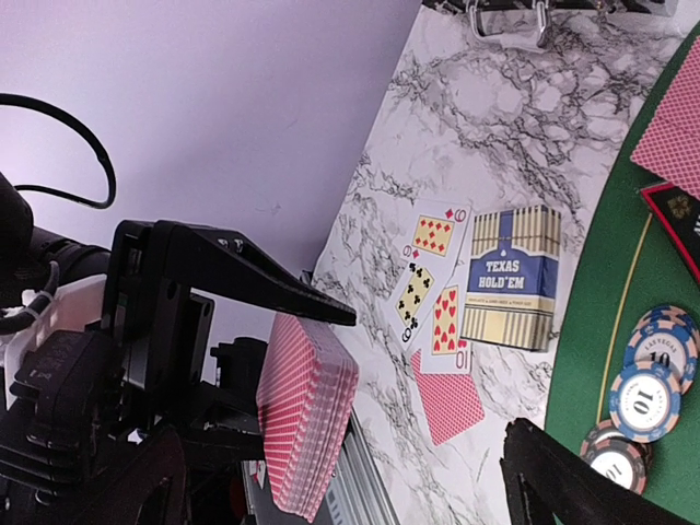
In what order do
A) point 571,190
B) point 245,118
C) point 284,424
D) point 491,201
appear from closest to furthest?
point 284,424, point 571,190, point 491,201, point 245,118

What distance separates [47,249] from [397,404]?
1.009 ft

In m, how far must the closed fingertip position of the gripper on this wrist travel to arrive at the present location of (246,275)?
0.074

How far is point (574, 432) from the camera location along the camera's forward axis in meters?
0.171

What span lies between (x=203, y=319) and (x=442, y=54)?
37.4cm

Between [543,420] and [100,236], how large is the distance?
0.635m

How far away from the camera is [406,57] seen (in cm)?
45.0

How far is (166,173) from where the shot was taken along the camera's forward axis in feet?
1.684

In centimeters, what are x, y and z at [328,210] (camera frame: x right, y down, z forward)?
(-2.0, -8.0, 60.8)

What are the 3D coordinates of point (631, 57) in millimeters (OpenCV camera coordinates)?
(185, -129, 166)

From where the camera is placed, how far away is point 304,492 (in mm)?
107

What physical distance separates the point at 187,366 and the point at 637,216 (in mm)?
256

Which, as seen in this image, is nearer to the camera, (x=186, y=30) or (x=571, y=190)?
(x=571, y=190)

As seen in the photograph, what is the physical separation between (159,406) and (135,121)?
452mm

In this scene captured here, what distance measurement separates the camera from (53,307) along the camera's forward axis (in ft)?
0.318

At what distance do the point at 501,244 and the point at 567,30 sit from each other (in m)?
0.179

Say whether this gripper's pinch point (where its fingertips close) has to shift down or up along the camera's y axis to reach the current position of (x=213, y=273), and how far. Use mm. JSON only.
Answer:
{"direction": "up", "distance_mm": 46}

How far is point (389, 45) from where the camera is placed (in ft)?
1.585

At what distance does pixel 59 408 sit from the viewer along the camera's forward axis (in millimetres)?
62

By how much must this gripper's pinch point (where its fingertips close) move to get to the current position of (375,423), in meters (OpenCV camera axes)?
(0.034, 0.117, 0.269)

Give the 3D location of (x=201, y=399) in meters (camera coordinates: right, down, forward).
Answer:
(-0.072, 0.072, 0.177)

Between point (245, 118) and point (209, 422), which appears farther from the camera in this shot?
point (245, 118)

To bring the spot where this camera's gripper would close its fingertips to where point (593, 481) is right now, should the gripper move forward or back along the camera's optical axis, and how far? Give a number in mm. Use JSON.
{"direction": "back", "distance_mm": 37}

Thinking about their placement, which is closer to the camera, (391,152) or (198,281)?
(198,281)

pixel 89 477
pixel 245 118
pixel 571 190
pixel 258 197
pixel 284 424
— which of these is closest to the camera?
pixel 89 477

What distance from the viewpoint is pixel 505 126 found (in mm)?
273

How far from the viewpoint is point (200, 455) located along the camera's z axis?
141mm
